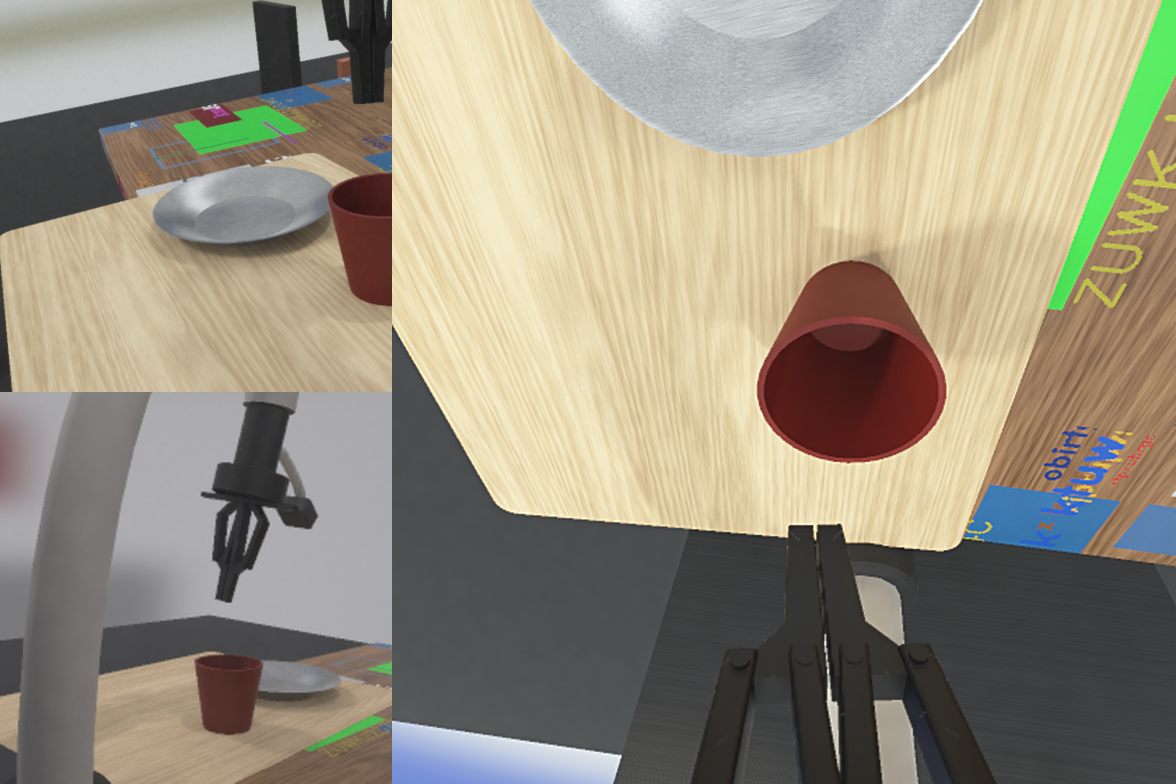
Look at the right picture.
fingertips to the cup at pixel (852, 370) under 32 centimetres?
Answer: Yep
